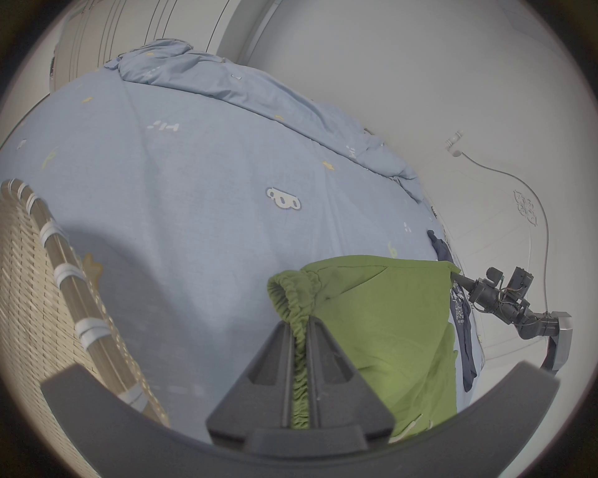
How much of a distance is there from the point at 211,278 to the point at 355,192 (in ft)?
1.092

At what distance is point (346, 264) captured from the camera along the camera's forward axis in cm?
18.9

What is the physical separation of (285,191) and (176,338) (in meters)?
0.208

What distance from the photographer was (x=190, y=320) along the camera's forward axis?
9.8cm

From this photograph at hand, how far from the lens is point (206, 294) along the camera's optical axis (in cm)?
11.4

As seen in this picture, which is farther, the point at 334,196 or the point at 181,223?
the point at 334,196

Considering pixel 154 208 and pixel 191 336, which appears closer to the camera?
pixel 191 336

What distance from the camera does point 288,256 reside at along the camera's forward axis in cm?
17.4

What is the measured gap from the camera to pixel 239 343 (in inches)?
4.27

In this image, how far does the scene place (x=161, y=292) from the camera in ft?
0.314

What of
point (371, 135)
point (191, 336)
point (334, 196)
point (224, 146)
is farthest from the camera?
point (371, 135)

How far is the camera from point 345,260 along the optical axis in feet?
0.632

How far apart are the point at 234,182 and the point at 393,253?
318 mm

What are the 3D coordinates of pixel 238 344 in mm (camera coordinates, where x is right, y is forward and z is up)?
(-48, 107, -83)

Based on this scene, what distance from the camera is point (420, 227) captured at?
52.8 cm

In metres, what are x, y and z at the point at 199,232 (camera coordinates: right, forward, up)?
(-0.093, 0.135, 0.006)

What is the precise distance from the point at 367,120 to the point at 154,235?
1.681m

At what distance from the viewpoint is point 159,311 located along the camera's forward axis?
0.089 metres

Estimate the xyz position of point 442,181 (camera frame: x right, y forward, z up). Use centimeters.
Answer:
(101.5, 87.0, 40.8)

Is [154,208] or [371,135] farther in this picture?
[371,135]

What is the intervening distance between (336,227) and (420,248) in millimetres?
356

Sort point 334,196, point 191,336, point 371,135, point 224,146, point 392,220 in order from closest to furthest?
point 191,336 < point 224,146 < point 334,196 < point 392,220 < point 371,135

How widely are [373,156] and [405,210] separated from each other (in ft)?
0.733
